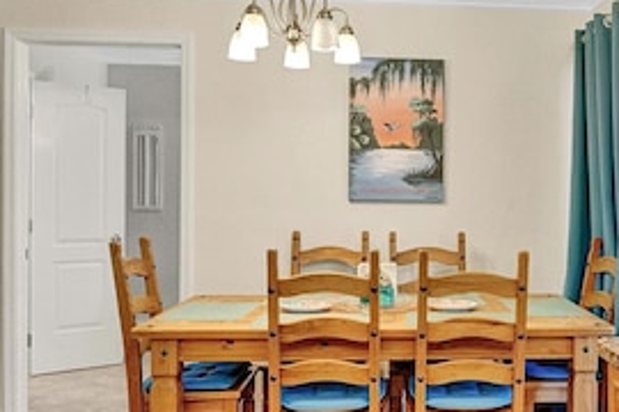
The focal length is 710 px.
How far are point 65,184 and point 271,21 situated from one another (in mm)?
2252

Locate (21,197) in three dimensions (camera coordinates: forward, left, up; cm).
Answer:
(408, 147, 4)

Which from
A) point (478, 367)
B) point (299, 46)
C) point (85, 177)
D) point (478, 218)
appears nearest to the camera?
point (478, 367)

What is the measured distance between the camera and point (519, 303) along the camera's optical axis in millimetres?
2402

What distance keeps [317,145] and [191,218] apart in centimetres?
77

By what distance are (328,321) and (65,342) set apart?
3479mm

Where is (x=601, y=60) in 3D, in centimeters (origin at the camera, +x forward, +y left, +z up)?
(322, -140, 70)

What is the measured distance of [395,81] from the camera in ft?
12.7

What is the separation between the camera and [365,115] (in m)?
3.89

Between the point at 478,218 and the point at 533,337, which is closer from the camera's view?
the point at 533,337

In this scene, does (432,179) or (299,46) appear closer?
(299,46)

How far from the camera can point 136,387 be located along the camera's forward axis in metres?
2.91

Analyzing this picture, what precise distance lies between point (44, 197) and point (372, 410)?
140 inches

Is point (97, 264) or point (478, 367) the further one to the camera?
point (97, 264)

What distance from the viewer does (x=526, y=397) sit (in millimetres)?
2613

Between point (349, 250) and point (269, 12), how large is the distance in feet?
4.54

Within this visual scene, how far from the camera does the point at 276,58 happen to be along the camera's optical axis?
3.93m

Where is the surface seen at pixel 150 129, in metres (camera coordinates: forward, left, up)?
(6.07, 1.23, 0.62)

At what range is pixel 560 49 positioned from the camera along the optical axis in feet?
12.4

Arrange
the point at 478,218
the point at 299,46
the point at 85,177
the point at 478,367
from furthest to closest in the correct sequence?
the point at 85,177, the point at 478,218, the point at 299,46, the point at 478,367

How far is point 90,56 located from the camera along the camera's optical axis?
581 cm

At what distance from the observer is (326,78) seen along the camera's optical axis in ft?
12.8

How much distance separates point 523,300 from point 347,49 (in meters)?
1.24
